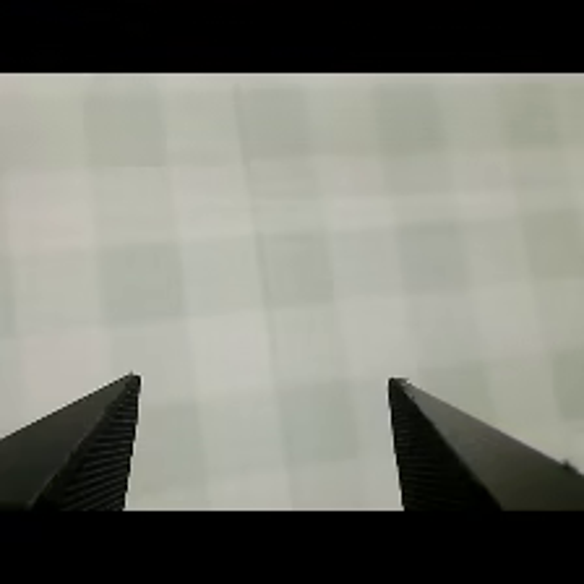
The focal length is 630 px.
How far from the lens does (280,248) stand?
0.322 metres

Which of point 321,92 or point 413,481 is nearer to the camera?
point 413,481

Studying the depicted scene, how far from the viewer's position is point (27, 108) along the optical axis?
30.2 centimetres

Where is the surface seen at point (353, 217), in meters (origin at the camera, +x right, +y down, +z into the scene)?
(0.043, -0.045, 0.333)

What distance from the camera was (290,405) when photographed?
312 millimetres

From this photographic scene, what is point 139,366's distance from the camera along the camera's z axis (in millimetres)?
298

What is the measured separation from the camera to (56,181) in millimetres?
301

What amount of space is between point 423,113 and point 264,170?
10.0 centimetres

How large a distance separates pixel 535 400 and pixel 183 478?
195 millimetres

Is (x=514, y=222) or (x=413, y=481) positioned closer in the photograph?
(x=413, y=481)

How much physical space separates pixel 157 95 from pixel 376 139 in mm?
119

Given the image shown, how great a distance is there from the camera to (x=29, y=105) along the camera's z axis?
0.303 metres

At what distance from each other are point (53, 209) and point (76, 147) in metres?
0.034

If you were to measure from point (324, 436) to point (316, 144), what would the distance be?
0.153m

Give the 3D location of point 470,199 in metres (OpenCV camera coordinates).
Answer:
(0.111, -0.058, 0.350)

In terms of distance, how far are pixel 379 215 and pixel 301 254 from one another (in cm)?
5.0

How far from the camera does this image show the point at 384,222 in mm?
337

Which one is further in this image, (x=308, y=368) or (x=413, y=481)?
(x=308, y=368)

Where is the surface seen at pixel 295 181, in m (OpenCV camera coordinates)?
(0.012, -0.064, 0.329)

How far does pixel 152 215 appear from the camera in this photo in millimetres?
309

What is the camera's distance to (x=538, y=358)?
0.348 m
